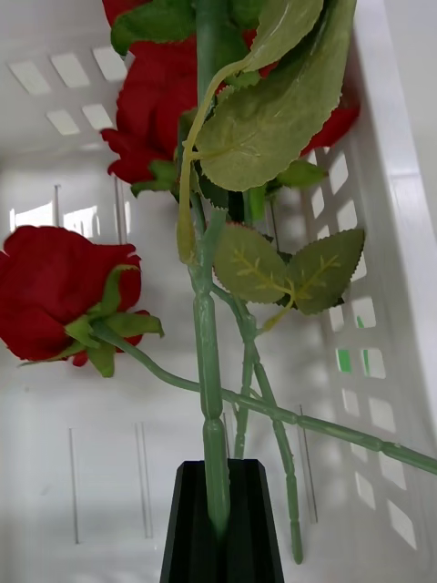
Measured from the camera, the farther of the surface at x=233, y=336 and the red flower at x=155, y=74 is the surface at x=233, y=336.
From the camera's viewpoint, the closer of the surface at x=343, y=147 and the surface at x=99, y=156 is the surface at x=343, y=147.
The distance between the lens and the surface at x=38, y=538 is two hundred thirty-two millimetres.
